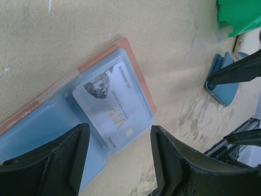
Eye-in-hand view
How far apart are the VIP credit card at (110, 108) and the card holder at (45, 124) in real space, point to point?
5.9 centimeters
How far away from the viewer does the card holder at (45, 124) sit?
13.9 centimeters
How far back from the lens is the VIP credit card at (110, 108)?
17.0 centimeters
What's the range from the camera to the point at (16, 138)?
12.8 centimeters
